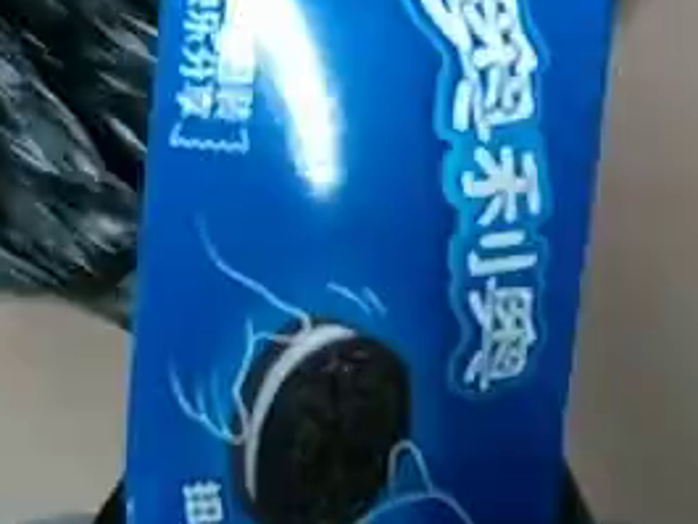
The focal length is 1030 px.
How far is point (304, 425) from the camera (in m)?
0.098
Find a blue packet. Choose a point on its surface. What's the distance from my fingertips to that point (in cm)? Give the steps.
Where the fingertips would meet: at (361, 464), depth ≈ 15.6 cm
Blue packet: at (372, 132), depth ≈ 9.4 cm
Ahead = object depth − fingertip depth = 9.4 − 15.6 = -6.2 cm
Right of the fingertips ≈ 0.4 cm
Down from the fingertips ≈ -5.1 cm
Straight-line distance = √(ahead² + right² + down²) = √((-6.2)² + 0.4² + (-5.1)²) = 8.0 cm
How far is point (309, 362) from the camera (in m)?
0.096
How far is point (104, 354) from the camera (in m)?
0.493
